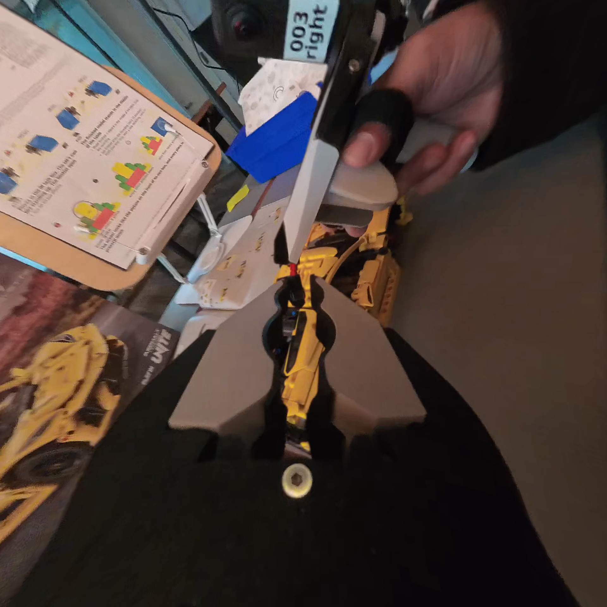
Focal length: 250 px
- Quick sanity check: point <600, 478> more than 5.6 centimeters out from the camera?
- yes
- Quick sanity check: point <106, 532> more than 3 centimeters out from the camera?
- yes
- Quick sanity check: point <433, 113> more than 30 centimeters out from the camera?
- no
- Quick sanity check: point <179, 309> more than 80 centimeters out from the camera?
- no
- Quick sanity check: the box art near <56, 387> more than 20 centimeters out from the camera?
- yes
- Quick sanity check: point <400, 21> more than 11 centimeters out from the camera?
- yes
